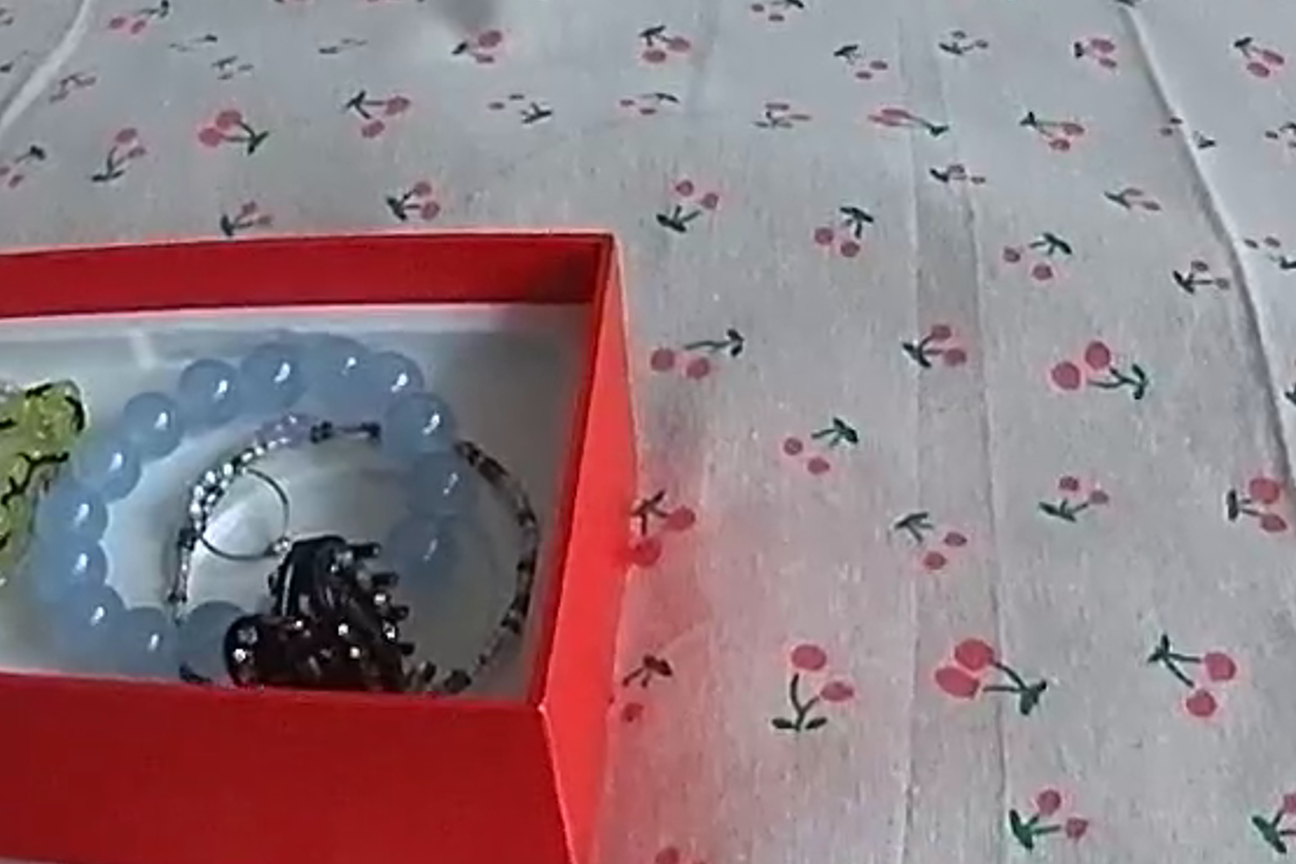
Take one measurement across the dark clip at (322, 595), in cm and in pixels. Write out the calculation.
True size ≈ 2.1 cm
Edges: (322, 535), (322, 690)
Apparent size = 690 − 535 = 155 px
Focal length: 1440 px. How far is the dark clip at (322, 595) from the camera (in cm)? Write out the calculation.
Depth = focal length × true size / apparent size = 1440 × 2.1 / 155 = 19.5 cm
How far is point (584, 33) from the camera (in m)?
0.338
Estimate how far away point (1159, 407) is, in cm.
24.7
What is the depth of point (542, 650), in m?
0.176
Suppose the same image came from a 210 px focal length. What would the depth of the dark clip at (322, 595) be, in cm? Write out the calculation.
Depth = focal length × true size / apparent size = 210 × 2.1 / 155 = 2.8 cm
